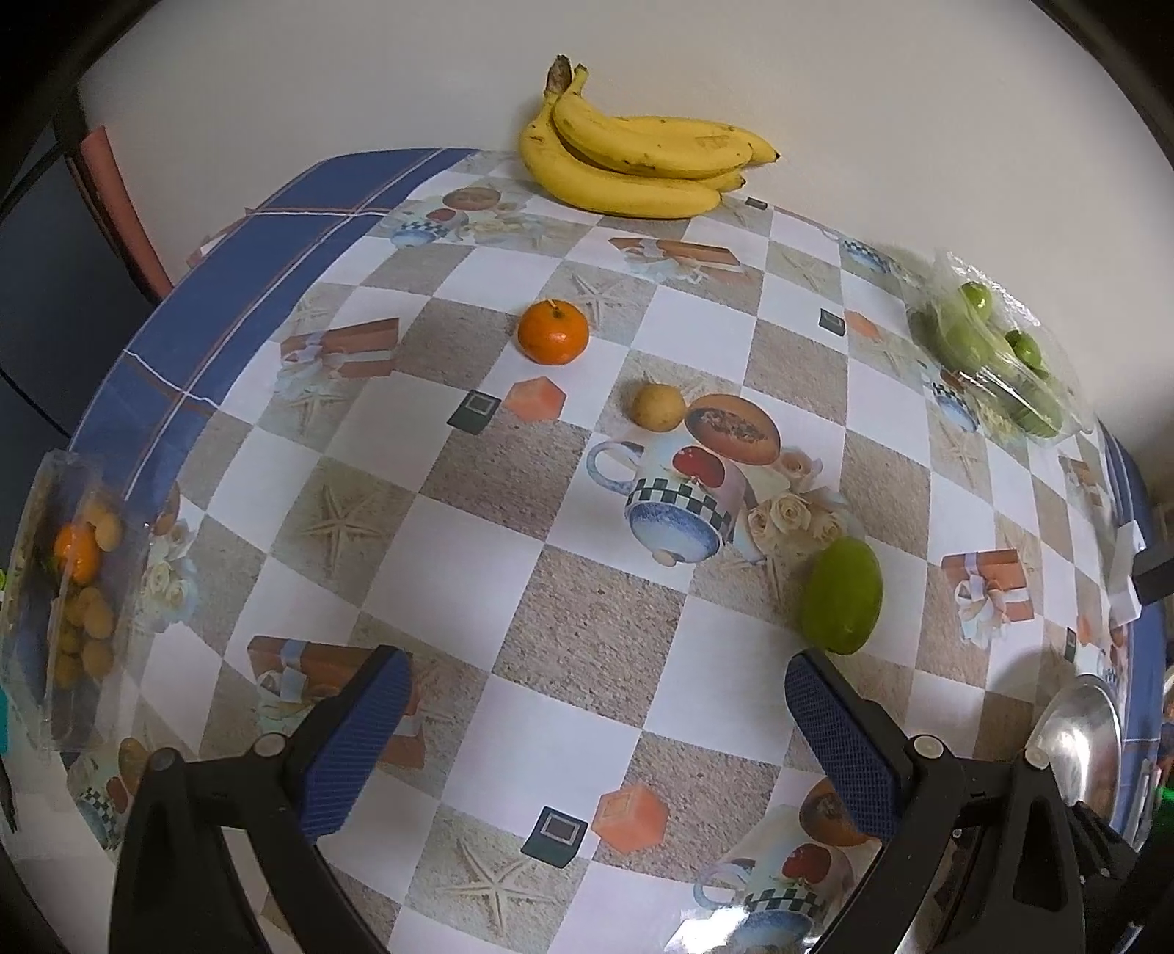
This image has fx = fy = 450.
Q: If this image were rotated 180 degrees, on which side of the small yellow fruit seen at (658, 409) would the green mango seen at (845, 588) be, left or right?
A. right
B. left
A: B
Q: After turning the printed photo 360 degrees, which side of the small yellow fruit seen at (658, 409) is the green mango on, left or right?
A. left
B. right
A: B
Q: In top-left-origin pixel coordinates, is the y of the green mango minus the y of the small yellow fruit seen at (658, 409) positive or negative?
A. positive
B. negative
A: A
